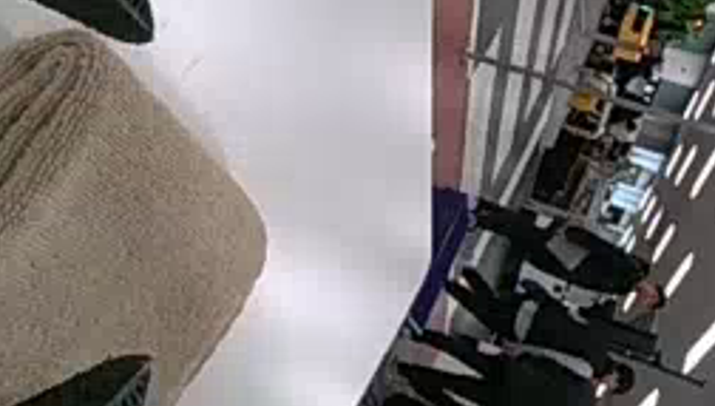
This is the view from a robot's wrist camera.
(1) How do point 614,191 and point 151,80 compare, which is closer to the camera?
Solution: Point 151,80 is in front.
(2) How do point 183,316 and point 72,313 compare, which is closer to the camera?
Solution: Point 72,313 is in front.
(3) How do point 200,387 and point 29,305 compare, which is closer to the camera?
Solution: Point 29,305 is in front.
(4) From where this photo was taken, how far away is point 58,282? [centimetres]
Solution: The depth is 25.5 centimeters.
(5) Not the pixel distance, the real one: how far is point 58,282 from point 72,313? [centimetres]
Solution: I'd say 2.0 centimeters.
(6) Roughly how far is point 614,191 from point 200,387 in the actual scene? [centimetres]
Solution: Looks like 788.4 centimeters.
